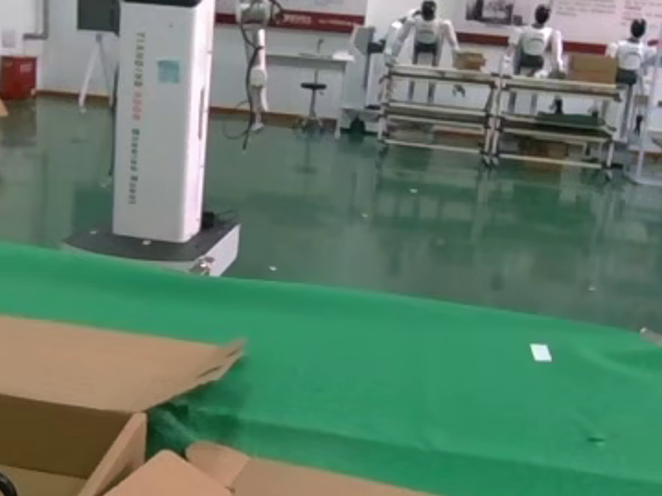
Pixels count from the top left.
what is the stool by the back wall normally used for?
sitting on

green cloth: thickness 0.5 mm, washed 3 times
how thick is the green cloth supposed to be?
the green cloth is listed as 0.5 mm thick.

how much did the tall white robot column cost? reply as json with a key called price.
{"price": "can't tell from the photo"}

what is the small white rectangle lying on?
the green cloth

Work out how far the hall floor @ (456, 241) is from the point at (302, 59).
3.22 meters.

